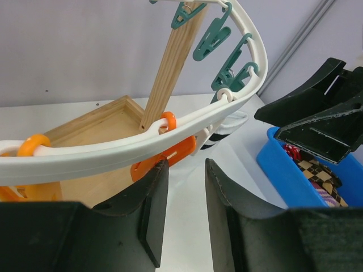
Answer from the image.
1. How far away from the viewer does the orange clip near (170, 154) sit? A rough figure will do. Don't use digits.
fifteen centimetres
